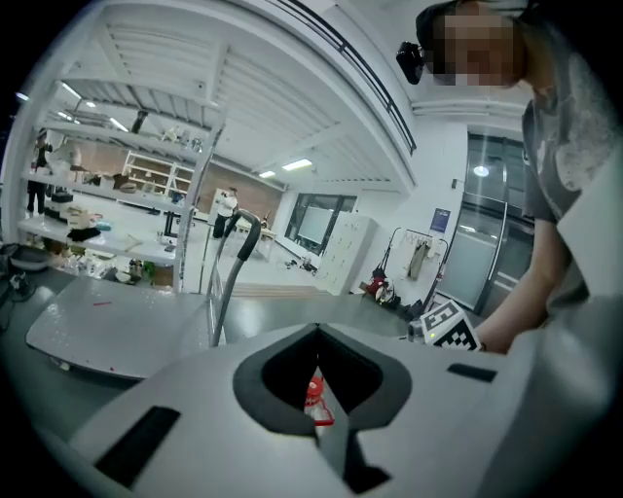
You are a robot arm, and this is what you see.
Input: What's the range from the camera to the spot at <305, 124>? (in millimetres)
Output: 2088 mm
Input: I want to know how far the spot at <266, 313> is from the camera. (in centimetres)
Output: 130.1 cm
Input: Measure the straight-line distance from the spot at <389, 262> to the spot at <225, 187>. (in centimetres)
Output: 588.0 cm
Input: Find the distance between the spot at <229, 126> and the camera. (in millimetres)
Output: 2531 mm
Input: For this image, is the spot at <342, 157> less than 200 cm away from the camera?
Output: no
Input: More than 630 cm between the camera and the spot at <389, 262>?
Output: no
